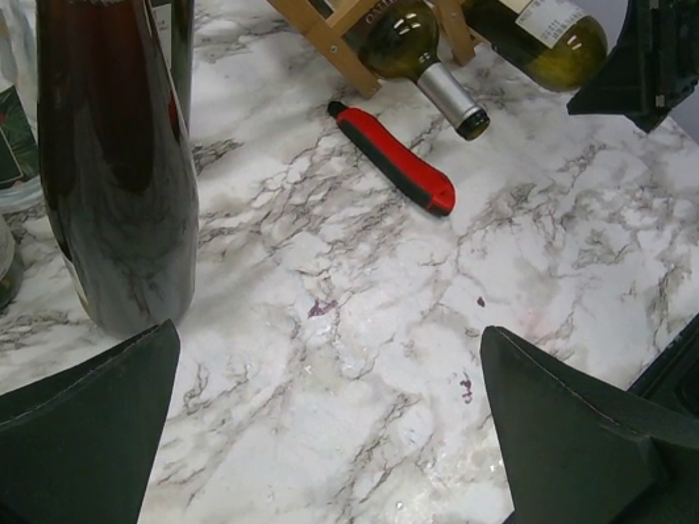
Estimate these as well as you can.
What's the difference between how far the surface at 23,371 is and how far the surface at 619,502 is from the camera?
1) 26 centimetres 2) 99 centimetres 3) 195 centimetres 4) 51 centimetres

1) 26 centimetres

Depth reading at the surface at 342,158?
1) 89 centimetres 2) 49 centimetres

2) 49 centimetres

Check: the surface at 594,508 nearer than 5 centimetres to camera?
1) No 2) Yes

1) No

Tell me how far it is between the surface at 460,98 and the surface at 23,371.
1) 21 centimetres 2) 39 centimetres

2) 39 centimetres

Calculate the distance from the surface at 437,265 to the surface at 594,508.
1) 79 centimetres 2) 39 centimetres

2) 39 centimetres

